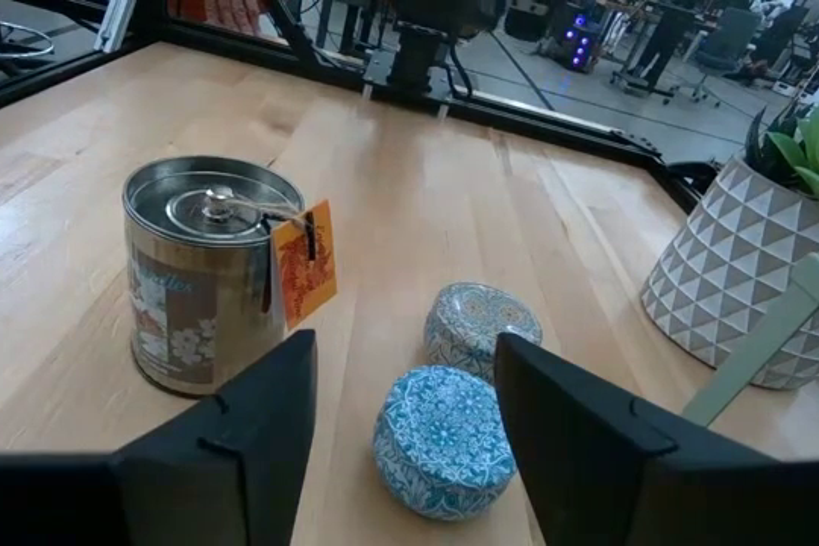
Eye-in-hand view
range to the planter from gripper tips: 31.5 cm
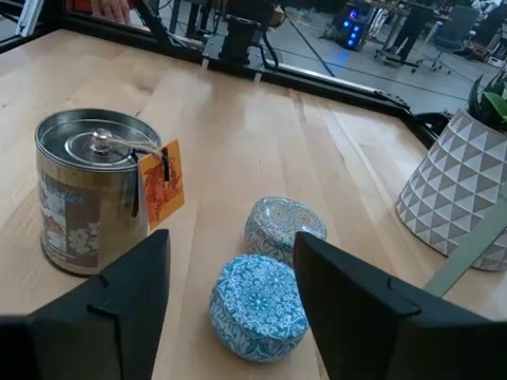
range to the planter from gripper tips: 31.5 cm
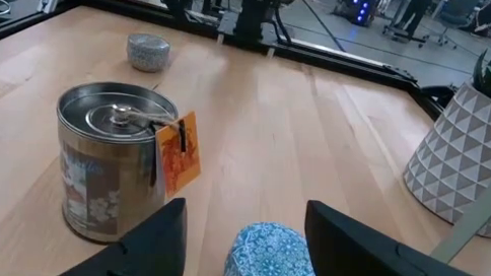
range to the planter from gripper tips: 31.5 cm
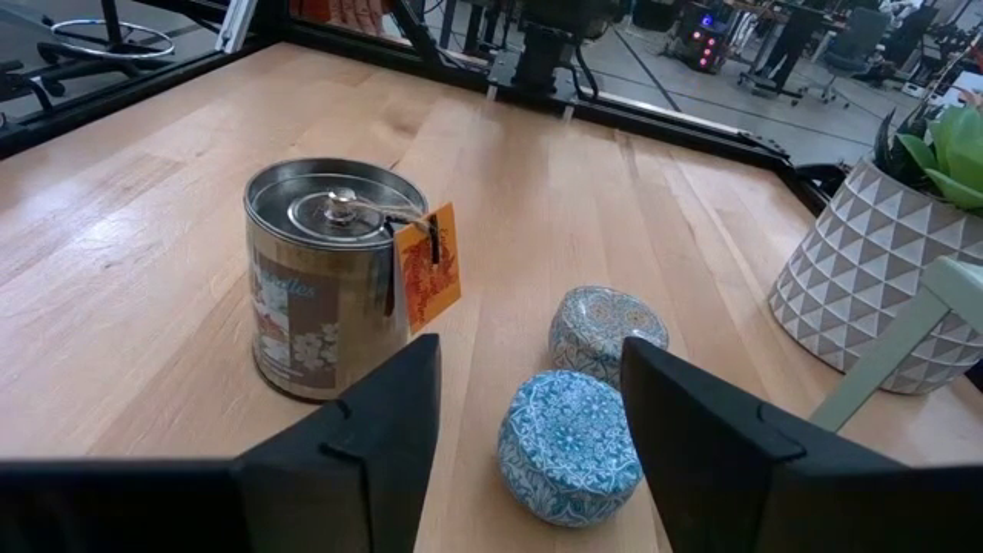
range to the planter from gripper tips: 31.5 cm
